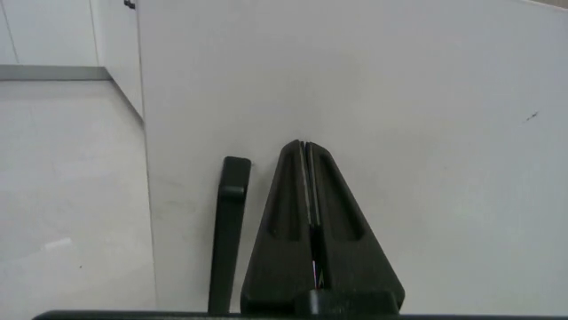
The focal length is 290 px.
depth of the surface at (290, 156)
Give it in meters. 0.112 m
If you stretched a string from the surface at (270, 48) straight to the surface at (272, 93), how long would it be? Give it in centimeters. 1.8 cm
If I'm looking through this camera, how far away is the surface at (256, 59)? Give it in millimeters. 118 mm
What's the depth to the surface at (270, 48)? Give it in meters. 0.117 m
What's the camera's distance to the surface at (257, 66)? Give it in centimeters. 11.9 cm
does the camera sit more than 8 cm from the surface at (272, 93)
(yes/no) yes
